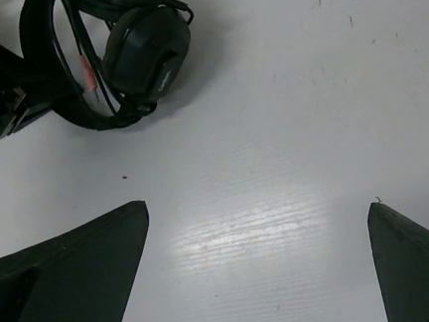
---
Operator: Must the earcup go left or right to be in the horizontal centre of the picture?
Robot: Right.
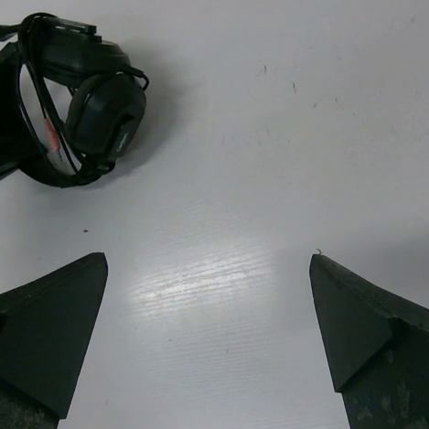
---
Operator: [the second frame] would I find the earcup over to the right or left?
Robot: Left.
